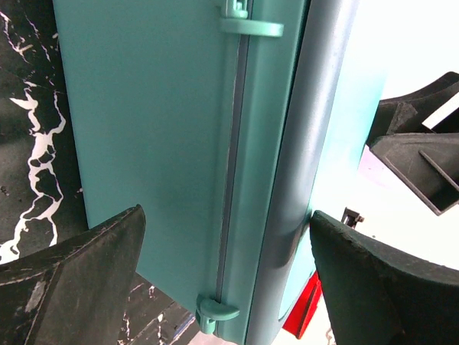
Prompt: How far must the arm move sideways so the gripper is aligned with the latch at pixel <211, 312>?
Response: Left 0.007 metres

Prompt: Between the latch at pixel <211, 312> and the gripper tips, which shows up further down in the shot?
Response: The latch at pixel <211, 312>

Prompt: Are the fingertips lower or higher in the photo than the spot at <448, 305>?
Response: Higher

